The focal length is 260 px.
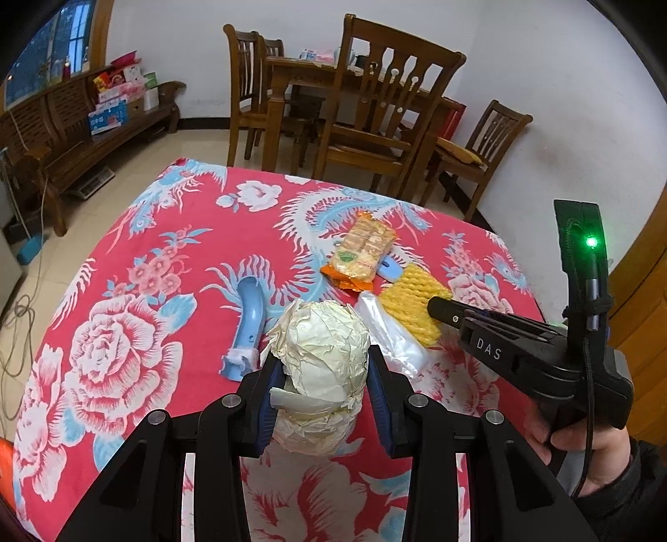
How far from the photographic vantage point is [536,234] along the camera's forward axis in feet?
3.441

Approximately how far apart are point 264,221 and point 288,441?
226mm

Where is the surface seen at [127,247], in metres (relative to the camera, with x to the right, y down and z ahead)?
(-0.206, -0.039, 0.205)

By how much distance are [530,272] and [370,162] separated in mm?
1047

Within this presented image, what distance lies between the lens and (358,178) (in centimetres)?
166.6

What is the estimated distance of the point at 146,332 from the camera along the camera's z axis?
0.158 m

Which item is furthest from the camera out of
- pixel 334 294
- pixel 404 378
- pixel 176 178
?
pixel 176 178

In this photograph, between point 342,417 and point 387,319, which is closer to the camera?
point 342,417

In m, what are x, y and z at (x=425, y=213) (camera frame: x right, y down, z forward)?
(0.151, -0.111, 0.371)

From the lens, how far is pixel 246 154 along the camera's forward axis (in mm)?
1564

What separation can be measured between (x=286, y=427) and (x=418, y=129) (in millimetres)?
1029

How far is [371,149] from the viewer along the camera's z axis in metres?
0.910

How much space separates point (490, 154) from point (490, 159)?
38 millimetres

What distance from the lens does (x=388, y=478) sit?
12.9 cm

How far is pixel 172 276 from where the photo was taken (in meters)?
0.197

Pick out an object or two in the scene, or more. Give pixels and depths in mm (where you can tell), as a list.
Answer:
- red floral cloth (125, 271): 186 mm
- net (411, 304)
- crumpled cream paper ball (323, 355): 92 mm
- wooden dining table (317, 75): 761 mm

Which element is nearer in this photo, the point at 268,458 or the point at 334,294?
the point at 268,458

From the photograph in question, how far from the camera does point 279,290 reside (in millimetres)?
214
